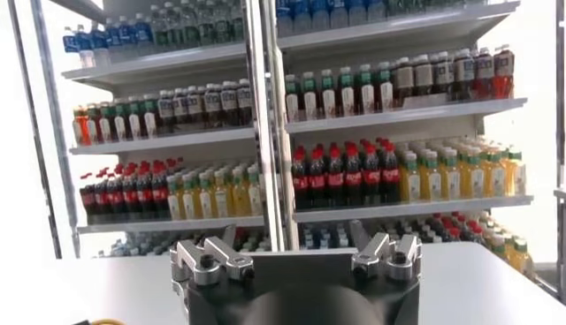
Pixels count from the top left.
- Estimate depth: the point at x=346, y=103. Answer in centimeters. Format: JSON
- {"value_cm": 115.4}
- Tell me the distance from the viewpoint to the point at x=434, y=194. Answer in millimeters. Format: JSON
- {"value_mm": 1108}
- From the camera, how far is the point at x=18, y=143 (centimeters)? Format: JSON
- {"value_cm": 208.0}
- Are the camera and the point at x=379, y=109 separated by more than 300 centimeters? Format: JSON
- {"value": false}
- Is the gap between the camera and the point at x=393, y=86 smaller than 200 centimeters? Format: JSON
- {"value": true}
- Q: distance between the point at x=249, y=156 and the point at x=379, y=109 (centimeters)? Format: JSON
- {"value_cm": 70.0}
